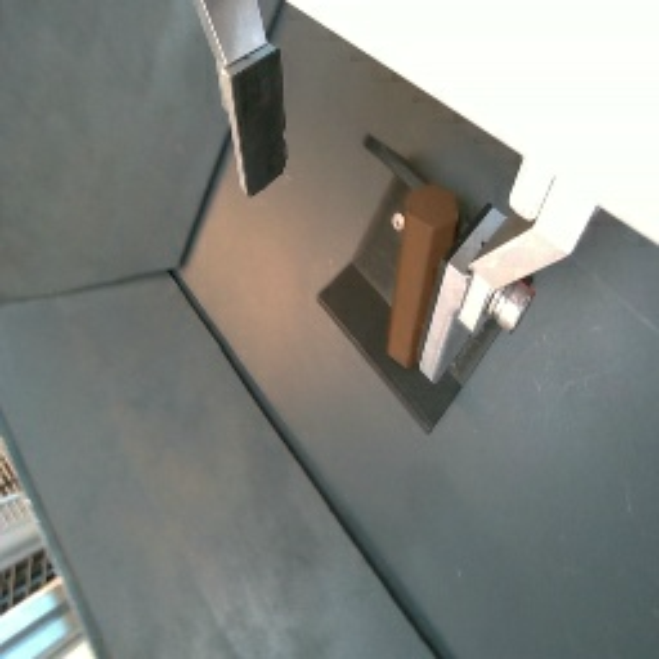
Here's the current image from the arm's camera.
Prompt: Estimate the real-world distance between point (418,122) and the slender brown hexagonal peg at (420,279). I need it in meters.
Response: 0.118 meters

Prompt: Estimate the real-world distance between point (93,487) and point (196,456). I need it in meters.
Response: 0.098 meters

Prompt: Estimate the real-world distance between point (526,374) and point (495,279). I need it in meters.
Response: 0.220 meters

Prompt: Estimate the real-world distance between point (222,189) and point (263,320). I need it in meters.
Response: 0.114 meters

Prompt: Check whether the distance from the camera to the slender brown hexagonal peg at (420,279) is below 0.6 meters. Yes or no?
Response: Yes

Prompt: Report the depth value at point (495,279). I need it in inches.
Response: 3.9 inches

